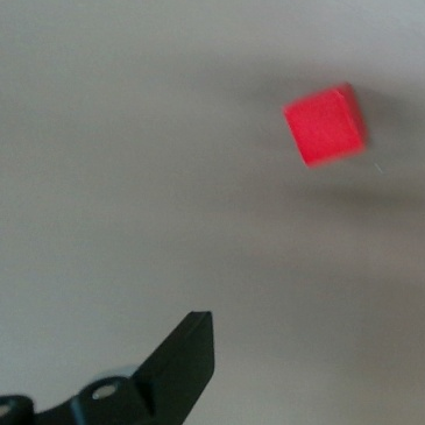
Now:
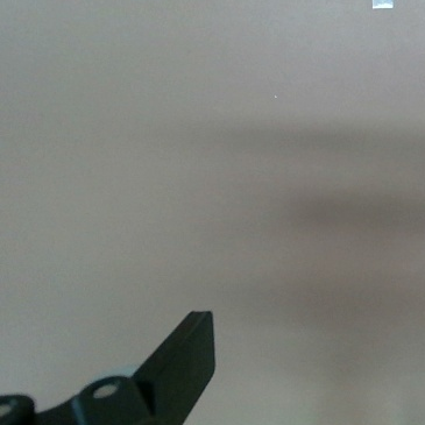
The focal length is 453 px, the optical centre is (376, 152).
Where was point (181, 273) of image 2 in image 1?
[218, 363]
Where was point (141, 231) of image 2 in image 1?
[176, 308]
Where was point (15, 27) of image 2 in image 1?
[46, 37]
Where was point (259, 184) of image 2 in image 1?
[335, 276]
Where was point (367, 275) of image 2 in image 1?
out of view
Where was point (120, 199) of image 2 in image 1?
[155, 268]
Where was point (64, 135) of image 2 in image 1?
[93, 181]
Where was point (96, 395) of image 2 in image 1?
on the gripper
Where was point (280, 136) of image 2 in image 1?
[373, 222]
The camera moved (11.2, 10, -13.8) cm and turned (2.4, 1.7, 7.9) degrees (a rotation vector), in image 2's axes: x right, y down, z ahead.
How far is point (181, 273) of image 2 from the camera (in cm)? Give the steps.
In image 1: (218, 363)
Lens distortion: small
With the camera's turn undone = (218, 363) rotated by (-2.4, -1.7, -7.9) degrees = (232, 410)
Shift in y = 410 - 273 = 137 px
Pixels from centre = 410 - 152 = 258 px
Depth = (focal length * move down - pixels from centre * move ahead) / shift = (453 * 10 - 258 * (-13.8)) / 137 = (4530 - (-3560.4)) / 137 = 8090.4 / 137 = 59.1 cm
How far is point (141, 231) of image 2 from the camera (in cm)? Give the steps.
In image 1: (176, 308)
Lens distortion: small
With the camera's turn undone = (176, 308) rotated by (-2.4, -1.7, -7.9) degrees = (182, 360)
Shift in y = 360 - 231 = 129 px
Pixels from centre = 360 - 152 = 208 px
Depth = (focal length * move down - pixels from centre * move ahead) / shift = (453 * 10 - 208 * (-13.8)) / 129 = (4530 - (-2870.4)) / 129 = 7400.4 / 129 = 57.4 cm
